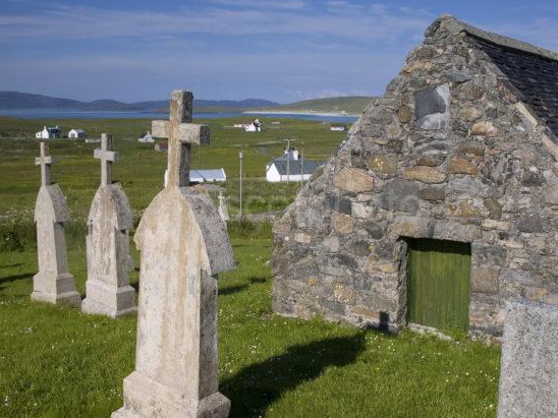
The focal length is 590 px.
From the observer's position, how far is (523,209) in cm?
858

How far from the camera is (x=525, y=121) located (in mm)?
8471

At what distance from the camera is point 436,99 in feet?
30.3

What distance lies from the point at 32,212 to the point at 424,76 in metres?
27.4

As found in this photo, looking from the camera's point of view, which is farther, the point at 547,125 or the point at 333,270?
the point at 333,270

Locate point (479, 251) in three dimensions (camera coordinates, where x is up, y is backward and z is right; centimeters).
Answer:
(-67, -908, 314)

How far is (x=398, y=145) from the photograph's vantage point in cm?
967

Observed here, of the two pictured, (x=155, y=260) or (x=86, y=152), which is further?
(x=86, y=152)

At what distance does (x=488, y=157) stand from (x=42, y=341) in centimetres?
723

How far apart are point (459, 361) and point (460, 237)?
2.02 m

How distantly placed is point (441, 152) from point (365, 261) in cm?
231

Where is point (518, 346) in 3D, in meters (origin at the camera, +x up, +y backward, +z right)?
(-1.01, -4.25, 1.77)

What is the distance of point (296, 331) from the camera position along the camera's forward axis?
979cm

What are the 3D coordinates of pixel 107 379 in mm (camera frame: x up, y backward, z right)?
(-2074, -7354, -2069)

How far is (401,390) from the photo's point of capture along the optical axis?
6.98 meters

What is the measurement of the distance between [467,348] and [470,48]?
464 cm

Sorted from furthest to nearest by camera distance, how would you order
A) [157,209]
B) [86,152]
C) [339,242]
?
[86,152]
[339,242]
[157,209]

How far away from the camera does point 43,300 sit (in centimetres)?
1193

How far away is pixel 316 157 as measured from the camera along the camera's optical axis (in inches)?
2581

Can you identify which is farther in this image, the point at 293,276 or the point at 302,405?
the point at 293,276

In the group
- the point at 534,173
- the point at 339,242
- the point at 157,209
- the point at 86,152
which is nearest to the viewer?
the point at 157,209

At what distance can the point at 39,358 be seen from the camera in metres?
8.14

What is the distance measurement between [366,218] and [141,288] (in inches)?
193
